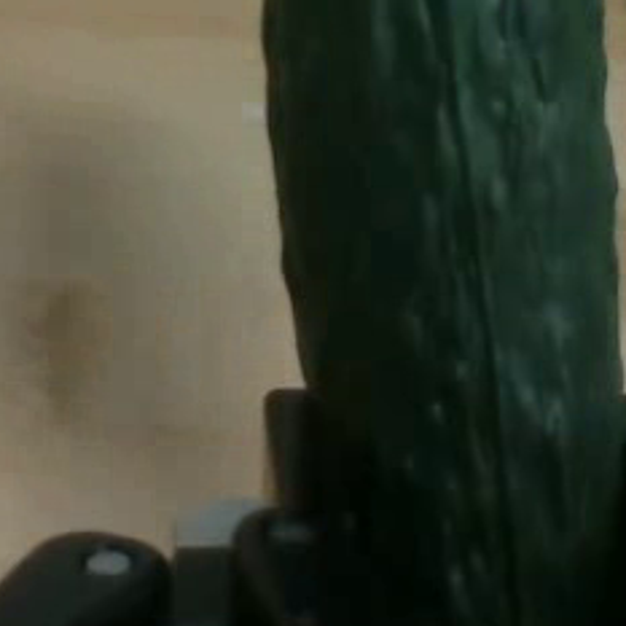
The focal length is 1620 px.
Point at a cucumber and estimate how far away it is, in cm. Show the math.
Pixel: (433, 1)
Edge pixels: (274, 167), (608, 141)
Span in pixels = sqrt((608 - 274)^2 + (167 - 141)^2) = 335 px
True span ≈ 3.1 cm
Distance from the camera = focal length * true span / span in pixels = 1620 * 3.1 / 335 = 15.0 cm
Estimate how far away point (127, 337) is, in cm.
27.2
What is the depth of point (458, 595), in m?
0.143
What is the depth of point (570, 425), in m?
0.146
